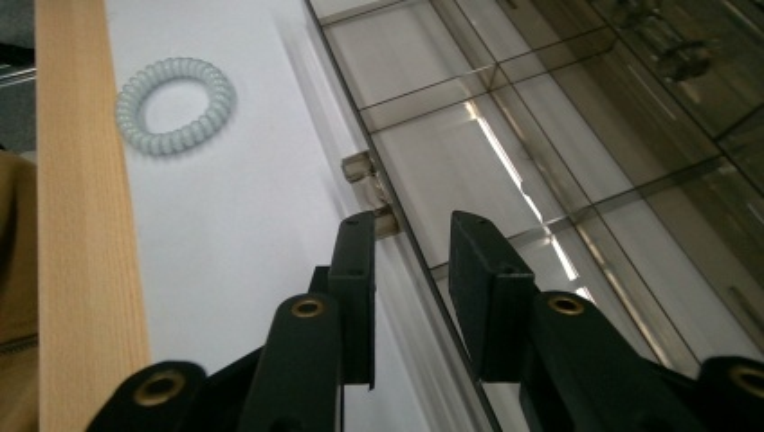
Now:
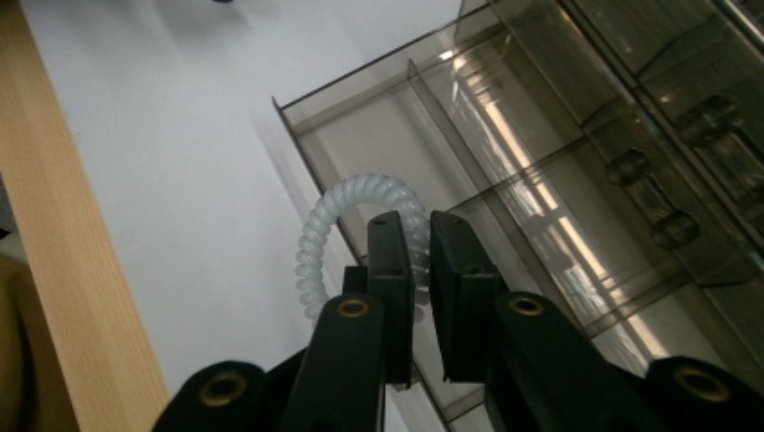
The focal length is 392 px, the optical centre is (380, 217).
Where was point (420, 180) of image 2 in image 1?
[427, 74]
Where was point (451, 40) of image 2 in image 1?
out of view
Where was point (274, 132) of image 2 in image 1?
[293, 25]
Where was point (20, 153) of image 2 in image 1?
[59, 38]
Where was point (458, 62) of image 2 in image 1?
out of view
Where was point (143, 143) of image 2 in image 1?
[170, 23]
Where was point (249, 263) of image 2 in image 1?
[246, 126]
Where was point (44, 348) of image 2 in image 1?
[30, 229]
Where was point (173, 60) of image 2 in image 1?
out of view
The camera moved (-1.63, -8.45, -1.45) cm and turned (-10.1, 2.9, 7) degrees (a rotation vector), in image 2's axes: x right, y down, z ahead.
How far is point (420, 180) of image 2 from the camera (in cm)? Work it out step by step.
Same point in image 1: (427, 74)
Lens distortion: small
With the camera's turn undone = (427, 74) rotated by (10.1, -2.9, -7) degrees = (387, -14)
Shift in y = -14 - 180 = -194 px
Pixels from centre = -14 - 217 = -231 px
Depth = (focal length * move down - pixels from centre * move ahead) / shift = (392 * (-8.45) - (-231) * (-1.45)) / (-194) = (-3312.4 - 334.95) / (-194) = -3647.35 / (-194) = 18.8 cm
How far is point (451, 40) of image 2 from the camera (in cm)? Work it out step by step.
Same point in image 1: out of view, so can't triangulate
Estimated depth ~ 20.5 cm
